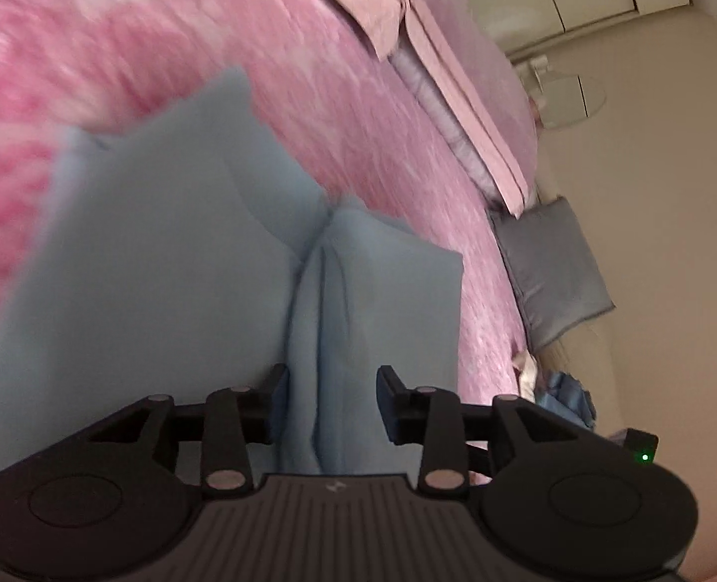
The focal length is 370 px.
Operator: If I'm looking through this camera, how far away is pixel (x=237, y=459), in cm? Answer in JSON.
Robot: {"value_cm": 6.6}
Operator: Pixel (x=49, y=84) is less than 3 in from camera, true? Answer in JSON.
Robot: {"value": false}
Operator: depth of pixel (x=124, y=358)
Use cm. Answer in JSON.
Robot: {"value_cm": 10.8}
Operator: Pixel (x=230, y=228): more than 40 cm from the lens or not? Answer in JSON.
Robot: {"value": false}
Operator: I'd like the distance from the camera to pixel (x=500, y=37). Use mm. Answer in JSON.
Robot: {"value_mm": 1825}
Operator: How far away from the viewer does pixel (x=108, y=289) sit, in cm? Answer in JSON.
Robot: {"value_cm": 10.8}
